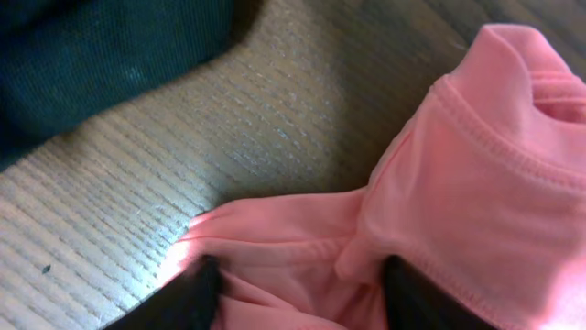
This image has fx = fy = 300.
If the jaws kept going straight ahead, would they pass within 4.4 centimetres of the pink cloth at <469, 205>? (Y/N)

N.

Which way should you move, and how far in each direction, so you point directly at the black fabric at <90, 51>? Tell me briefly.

Go 4.9 centimetres to the left and 6.5 centimetres up.

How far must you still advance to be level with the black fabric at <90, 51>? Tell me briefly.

0.6 centimetres or so.

